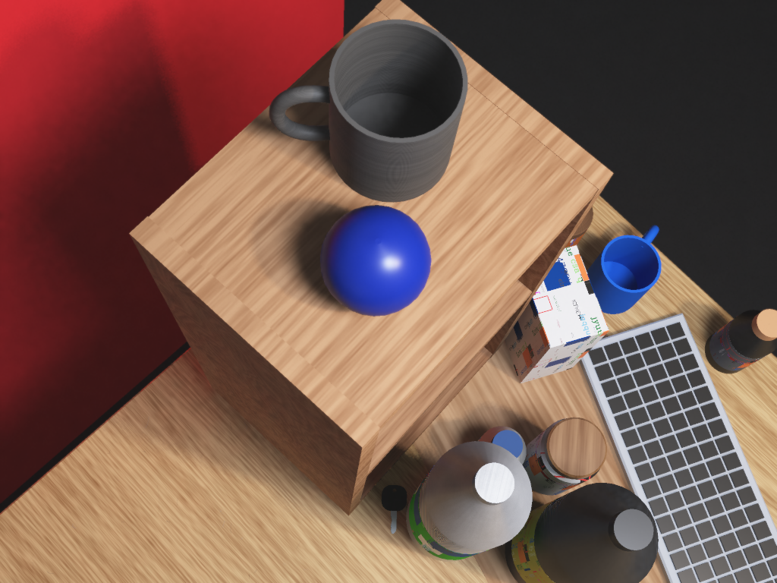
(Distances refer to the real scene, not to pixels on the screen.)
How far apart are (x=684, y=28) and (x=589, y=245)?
50.84 inches

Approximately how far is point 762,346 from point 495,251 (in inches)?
19.68

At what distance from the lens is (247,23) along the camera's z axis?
1192 mm

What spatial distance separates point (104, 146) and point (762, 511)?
2.764 ft

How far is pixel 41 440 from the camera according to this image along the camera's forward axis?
5.701 feet

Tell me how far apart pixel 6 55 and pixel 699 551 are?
2.760 feet

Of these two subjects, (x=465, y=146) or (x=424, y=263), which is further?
(x=465, y=146)

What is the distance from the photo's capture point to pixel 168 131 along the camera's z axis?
1245 millimetres

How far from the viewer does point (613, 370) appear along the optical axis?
1.08 metres

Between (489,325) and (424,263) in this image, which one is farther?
(489,325)

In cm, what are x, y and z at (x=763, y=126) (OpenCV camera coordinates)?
(82.4, -36.3, 215.8)

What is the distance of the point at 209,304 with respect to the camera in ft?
2.00

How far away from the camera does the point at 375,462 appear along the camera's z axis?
80.9 cm

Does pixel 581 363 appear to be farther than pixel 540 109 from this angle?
No

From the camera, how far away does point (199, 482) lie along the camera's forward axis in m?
1.03

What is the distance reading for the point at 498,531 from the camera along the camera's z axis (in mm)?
785

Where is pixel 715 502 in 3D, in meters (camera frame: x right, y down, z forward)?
(0.346, 0.222, 1.037)
